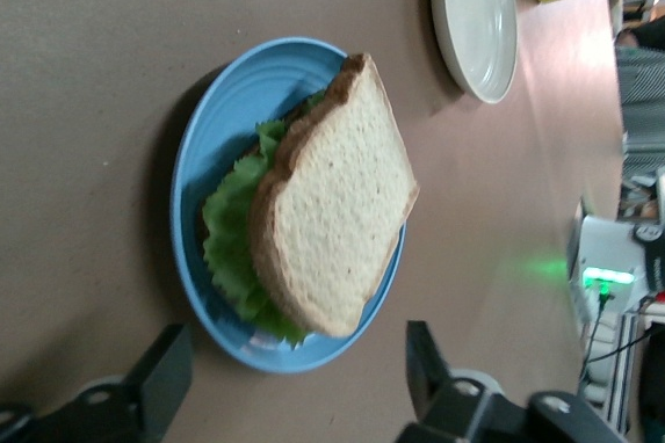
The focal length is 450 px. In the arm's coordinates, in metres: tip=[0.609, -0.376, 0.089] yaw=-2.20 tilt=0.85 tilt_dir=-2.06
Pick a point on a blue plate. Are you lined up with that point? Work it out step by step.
Blue plate: at (202, 152)
Spot straight below the gripper: (164, 295)
Error right in the image ≈ 0.017 m
Error up in the image ≈ 0.073 m
Image right, in the arm's axes = (cos(yaw), sin(yaw)) = (cos(-2.20), sin(-2.20)) = (-0.589, -0.808)
Image up, in the arm's axes = (-sin(yaw), cos(yaw)) = (0.808, -0.589)
Move = error right · image right + error up · image up = 0.017 · (-0.589, -0.808) + 0.073 · (0.808, -0.589) = (0.049, -0.057) m
Goal = tip + move = (0.609, -0.376) + (0.049, -0.057) = (0.658, -0.433) m
Length of the move = √(0.049² + (-0.057)²) = 0.075 m
Lined up (within 0.02 m)? 0.075 ≥ 0.02, so no
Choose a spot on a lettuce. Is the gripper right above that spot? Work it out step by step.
Lettuce: at (226, 235)
Spot straight below the gripper: (164, 295)
Error right in the image ≈ 0.018 m
Error up in the image ≈ 0.031 m
Image right, in the arm's axes = (cos(yaw), sin(yaw)) = (cos(-2.20), sin(-2.20)) = (-0.589, -0.808)
Image up, in the arm's axes = (-sin(yaw), cos(yaw)) = (0.808, -0.589)
Move = error right · image right + error up · image up = 0.018 · (-0.589, -0.808) + 0.031 · (0.808, -0.589) = (0.014, -0.033) m
Goal = tip + move = (0.609, -0.376) + (0.014, -0.033) = (0.623, -0.409) m
Length of the move = √(0.014² + (-0.033)²) = 0.036 m
Lined up (within 0.02 m)? 0.036 ≥ 0.02, so no
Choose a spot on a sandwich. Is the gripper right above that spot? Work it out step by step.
Sandwich: at (338, 200)
Spot straight below the gripper: (164, 295)
Error right in the image ≈ 0.066 m
Error up in the image ≈ 0.047 m
Image right, in the arm's axes = (cos(yaw), sin(yaw)) = (cos(-2.20), sin(-2.20)) = (-0.589, -0.808)
Image up, in the arm's axes = (-sin(yaw), cos(yaw)) = (0.808, -0.589)
Move = error right · image right + error up · image up = 0.066 · (-0.589, -0.808) + 0.047 · (0.808, -0.589) = (-0.001, -0.081) m
Goal = tip + move = (0.609, -0.376) + (-0.001, -0.081) = (0.608, -0.457) m
Length of the move = √((-0.001)² + (-0.081)²) = 0.081 m
Lined up (within 0.02 m)? 0.081 ≥ 0.02, so no
